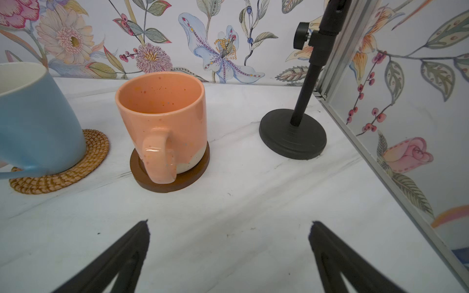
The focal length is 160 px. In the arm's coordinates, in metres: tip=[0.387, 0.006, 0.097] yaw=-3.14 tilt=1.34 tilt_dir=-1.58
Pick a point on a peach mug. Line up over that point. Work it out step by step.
Peach mug: pixel (160, 100)
Spot straight below the gripper: (224, 276)
Offset right in the image ≈ -0.093 m
Offset up in the image ≈ 0.158 m
Image right, in the arm's axes = (cos(yaw), sin(yaw)) = (cos(-3.14), sin(-3.14)) = (-1.000, -0.002)
Image up, in the arm's axes = (-sin(yaw), cos(yaw)) = (0.002, -1.000)
Move = offset right × image right + offset up × image up = -0.093 × (-1.000, -0.002) + 0.158 × (0.002, -1.000) = (0.093, -0.158) m
Target = tip + move = (0.387, 0.006) + (0.093, -0.158) = (0.480, -0.152) m
Length of the move = √(0.093² + (-0.158)²) = 0.183 m
Lined up before the move (within 0.02 m)? 0.183 ≥ 0.02, so no
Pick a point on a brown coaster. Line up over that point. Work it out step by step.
Brown coaster: pixel (96, 143)
Spot straight below the gripper: (224, 276)
Offset right in the image ≈ -0.196 m
Offset up in the image ≈ 0.143 m
Image right, in the arm's axes = (cos(yaw), sin(yaw)) = (cos(-3.14), sin(-3.14)) = (-1.000, -0.002)
Image up, in the arm's axes = (-sin(yaw), cos(yaw)) = (0.002, -1.000)
Move = offset right × image right + offset up × image up = -0.196 × (-1.000, -0.002) + 0.143 × (0.002, -1.000) = (0.196, -0.143) m
Target = tip + move = (0.387, 0.006) + (0.196, -0.143) = (0.583, -0.137) m
Length of the move = √(0.196² + (-0.143)²) = 0.243 m
Lined up before the move (within 0.02 m)? 0.243 ≥ 0.02, so no
